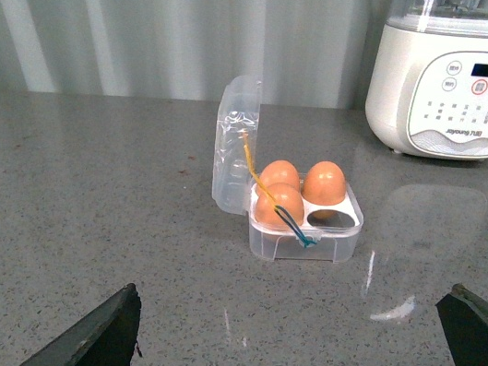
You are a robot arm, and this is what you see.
1. From the box at (336, 233), is the gripper toward the left or right edge of the image?
Left.
2. On screen, is the box at (336, 233) positioned down or up compared with the uppermost egg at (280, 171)?
Down.
